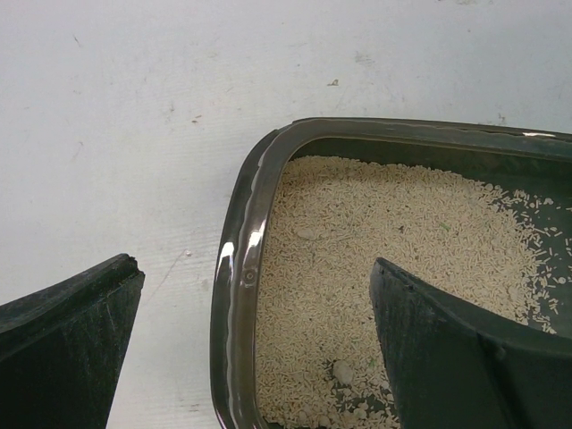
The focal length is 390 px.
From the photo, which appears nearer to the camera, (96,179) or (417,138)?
(417,138)

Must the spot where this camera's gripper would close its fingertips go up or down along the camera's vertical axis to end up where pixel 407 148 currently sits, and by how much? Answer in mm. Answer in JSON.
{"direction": "up", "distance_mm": 71}

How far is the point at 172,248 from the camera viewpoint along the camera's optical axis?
35.0 cm

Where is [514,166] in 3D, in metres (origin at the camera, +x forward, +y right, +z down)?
(0.307, 0.176, -0.037)

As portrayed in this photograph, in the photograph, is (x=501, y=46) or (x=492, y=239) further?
(x=501, y=46)

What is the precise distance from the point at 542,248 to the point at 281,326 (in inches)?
9.17

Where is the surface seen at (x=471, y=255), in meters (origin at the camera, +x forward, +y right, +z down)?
(0.335, 0.157, 0.035)

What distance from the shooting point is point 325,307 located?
0.330m

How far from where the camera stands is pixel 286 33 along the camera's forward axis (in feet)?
1.286

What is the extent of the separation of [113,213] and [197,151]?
98mm

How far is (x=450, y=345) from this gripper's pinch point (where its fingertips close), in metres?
0.082

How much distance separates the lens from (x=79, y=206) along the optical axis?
359 millimetres

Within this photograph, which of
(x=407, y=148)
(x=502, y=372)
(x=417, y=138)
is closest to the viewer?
(x=502, y=372)

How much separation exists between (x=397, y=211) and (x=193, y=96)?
22.3 centimetres

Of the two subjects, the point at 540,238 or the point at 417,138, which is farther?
the point at 540,238

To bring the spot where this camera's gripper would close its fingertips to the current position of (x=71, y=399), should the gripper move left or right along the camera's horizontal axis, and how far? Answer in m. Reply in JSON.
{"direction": "left", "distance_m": 0.042}

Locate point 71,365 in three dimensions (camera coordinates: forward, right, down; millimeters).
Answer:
(95, -55, 39)

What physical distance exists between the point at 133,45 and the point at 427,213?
335 mm

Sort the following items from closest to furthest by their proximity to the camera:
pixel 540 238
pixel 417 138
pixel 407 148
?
pixel 417 138 → pixel 407 148 → pixel 540 238

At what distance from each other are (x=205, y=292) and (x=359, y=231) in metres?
0.146

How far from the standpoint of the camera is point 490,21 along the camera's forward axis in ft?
1.281

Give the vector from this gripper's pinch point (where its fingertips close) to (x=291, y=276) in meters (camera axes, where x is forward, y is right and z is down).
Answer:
(0.178, 0.018, 0.034)

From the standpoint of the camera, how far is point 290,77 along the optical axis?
382mm

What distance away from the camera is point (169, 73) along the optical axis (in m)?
0.385

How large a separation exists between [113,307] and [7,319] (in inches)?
1.62

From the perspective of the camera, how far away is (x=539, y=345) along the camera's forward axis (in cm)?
6.9

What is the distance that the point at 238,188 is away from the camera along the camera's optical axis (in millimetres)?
256
